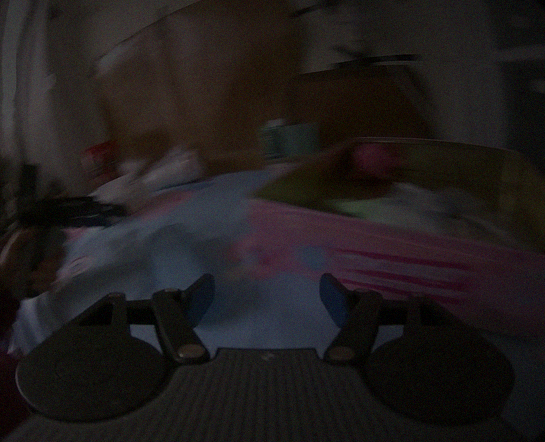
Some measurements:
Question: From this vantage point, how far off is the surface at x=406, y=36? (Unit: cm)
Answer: 45.3

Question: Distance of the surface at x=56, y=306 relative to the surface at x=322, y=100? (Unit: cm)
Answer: 68.0

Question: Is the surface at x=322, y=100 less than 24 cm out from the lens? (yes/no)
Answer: no

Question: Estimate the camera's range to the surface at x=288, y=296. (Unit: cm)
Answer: 21.7

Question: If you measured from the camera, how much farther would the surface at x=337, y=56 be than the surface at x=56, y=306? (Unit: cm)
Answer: 29.6

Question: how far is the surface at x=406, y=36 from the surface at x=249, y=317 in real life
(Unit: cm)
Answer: 71.7

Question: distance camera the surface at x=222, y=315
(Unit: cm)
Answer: 20.8

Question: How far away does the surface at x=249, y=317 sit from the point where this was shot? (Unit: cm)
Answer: 20.2

